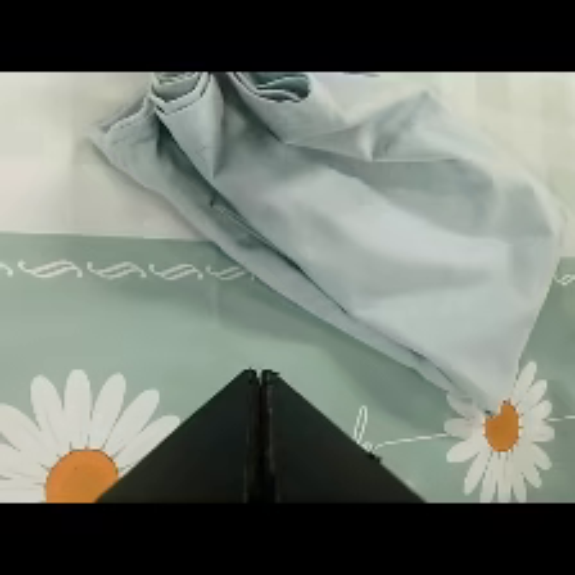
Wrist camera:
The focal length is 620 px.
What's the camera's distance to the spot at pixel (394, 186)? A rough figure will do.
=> Roughly 41 cm.
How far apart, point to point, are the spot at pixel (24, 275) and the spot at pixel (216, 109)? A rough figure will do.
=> Approximately 14 cm.
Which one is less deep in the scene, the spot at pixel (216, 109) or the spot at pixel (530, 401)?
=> The spot at pixel (216, 109) is closest.
